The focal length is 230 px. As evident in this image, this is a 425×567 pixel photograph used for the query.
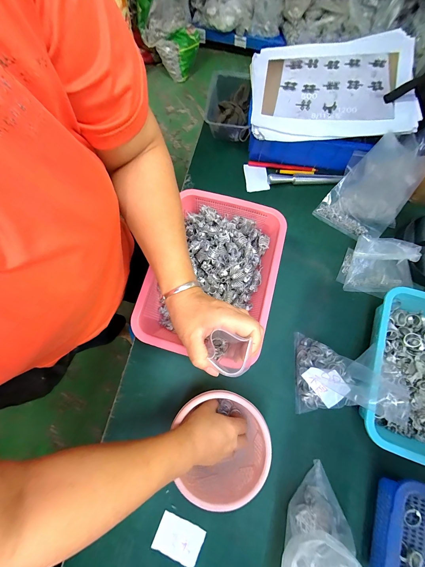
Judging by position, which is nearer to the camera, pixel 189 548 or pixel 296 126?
pixel 189 548

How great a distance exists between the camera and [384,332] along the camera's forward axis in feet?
1.328

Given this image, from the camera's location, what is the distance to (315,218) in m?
0.523

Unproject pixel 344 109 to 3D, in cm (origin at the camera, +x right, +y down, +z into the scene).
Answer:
(26.2, -34.7, 44.8)

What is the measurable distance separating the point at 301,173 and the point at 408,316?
0.378 m

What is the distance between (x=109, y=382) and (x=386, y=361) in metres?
1.152

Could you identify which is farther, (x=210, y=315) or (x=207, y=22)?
(x=207, y=22)

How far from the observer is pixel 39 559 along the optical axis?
17.3cm

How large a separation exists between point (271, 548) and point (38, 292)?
0.529 metres

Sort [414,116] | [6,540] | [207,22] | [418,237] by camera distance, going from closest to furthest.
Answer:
[6,540], [414,116], [418,237], [207,22]

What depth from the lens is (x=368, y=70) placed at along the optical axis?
458 millimetres

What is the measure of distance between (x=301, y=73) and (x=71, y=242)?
0.607 metres

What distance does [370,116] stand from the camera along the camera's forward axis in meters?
0.440

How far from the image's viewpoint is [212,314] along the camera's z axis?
24.6 cm

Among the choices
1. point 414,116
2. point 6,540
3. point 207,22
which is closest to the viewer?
point 6,540

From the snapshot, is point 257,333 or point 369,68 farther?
point 369,68

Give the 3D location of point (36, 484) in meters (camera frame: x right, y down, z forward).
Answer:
(-0.152, 0.173, 0.195)

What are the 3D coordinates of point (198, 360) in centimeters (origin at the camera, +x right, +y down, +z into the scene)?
(-1.5, 8.2, 24.0)

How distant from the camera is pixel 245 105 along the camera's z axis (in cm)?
55.9

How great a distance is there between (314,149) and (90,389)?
4.257 feet

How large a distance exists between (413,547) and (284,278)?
48.4 centimetres

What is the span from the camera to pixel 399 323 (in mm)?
424

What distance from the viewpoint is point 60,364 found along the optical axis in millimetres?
433
